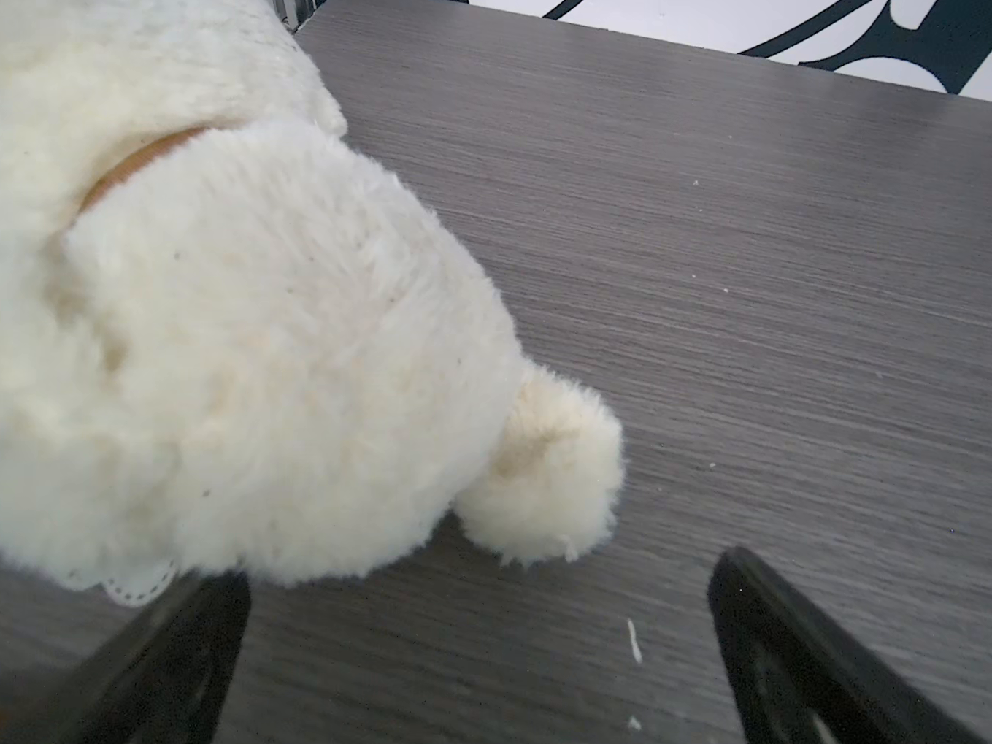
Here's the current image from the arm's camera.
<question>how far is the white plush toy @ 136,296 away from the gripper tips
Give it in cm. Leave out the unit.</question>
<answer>8</answer>
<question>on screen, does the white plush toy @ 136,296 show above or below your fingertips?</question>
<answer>above</answer>
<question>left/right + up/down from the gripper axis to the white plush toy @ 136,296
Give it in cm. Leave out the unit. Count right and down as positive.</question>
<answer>(-6, -5)</answer>
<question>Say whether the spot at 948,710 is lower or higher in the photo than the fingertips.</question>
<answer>lower</answer>
